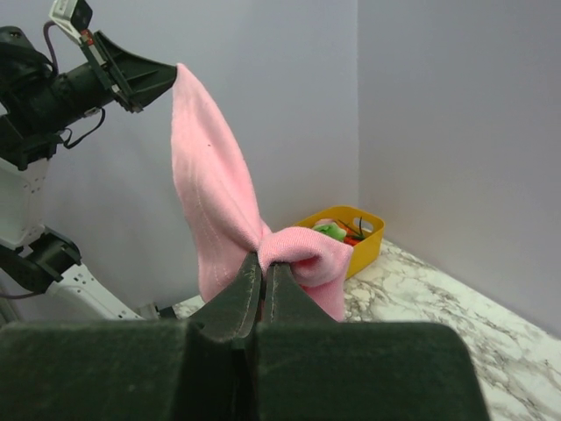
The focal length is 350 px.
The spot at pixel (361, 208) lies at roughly 124.6 cm from the camera.
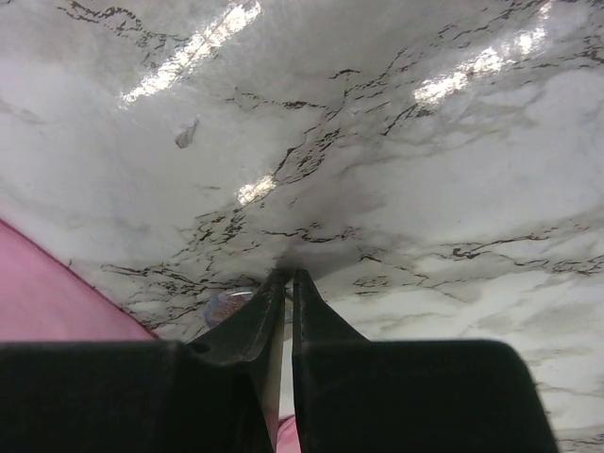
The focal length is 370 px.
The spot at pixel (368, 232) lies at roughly 13.2 cm from the camera.
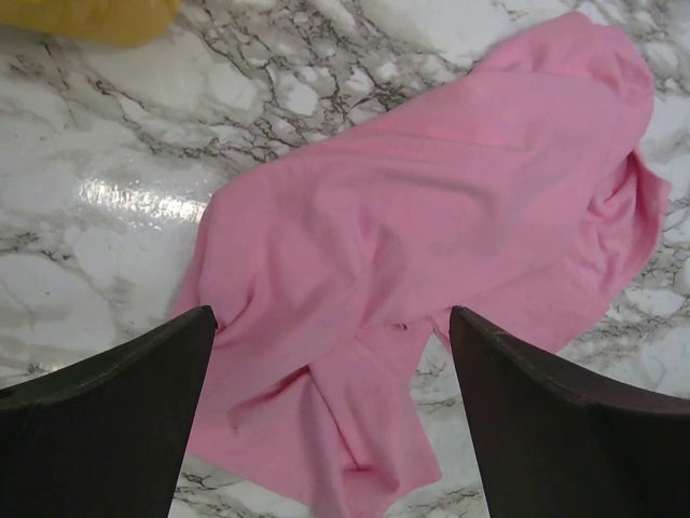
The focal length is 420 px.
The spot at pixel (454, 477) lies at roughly 32.7 cm from the camera.
